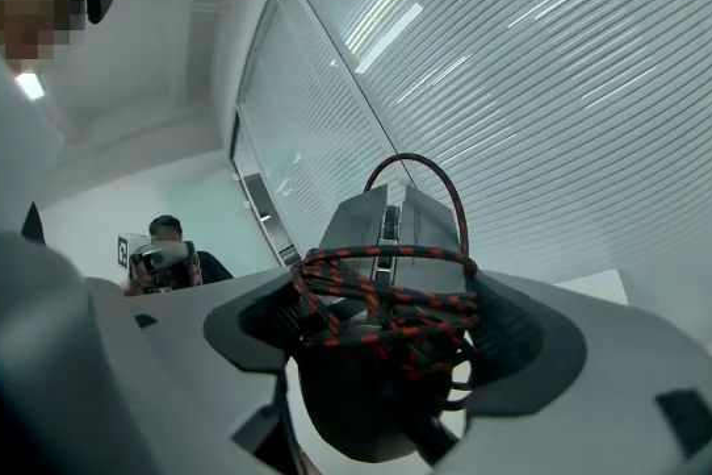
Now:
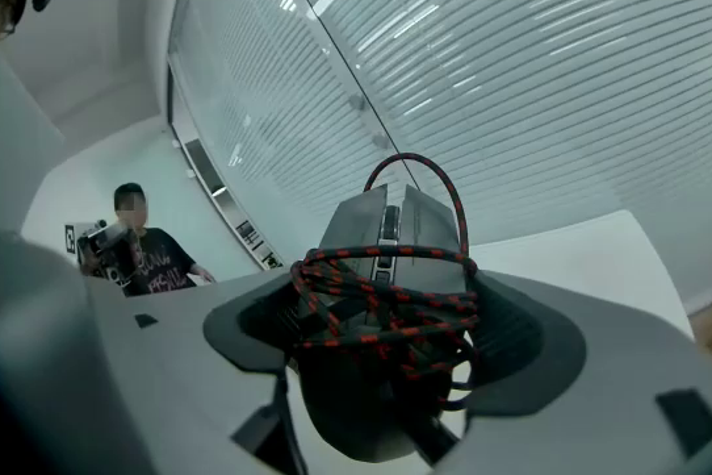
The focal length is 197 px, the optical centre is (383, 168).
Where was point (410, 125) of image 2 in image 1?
hidden
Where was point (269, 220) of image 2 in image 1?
hidden
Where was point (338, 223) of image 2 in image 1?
on the gripper
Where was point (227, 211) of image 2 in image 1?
[274, 236]
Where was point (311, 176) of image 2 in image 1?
hidden
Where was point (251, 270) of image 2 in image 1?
hidden
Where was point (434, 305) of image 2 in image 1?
on the gripper
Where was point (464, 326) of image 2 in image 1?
on the gripper
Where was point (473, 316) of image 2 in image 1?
on the gripper
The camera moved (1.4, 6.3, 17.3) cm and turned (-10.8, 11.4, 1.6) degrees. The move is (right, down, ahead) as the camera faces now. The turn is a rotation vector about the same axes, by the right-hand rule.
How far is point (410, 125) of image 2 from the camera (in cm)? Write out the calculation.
Match in image 1: hidden, so can't triangulate
Estimated depth ≈ 44.8 cm
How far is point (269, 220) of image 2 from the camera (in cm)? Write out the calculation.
Match in image 1: hidden, so can't triangulate
Estimated depth ≈ 104.4 cm
